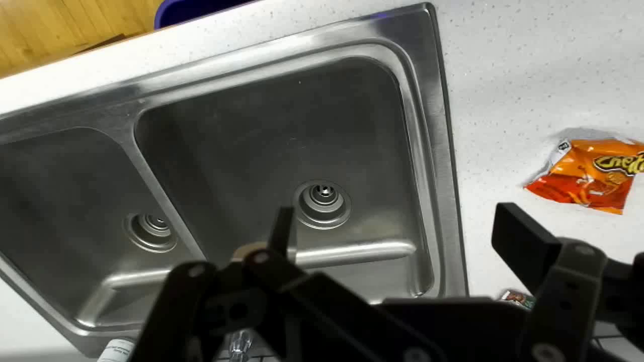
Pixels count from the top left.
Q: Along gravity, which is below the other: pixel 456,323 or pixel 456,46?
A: Pixel 456,46 is lower.
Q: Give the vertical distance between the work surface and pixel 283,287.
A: Its height is 34.5 centimeters.
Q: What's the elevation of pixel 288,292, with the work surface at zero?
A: It's 34.7 centimeters up.
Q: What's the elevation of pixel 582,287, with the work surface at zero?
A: It's 34.1 centimeters up.
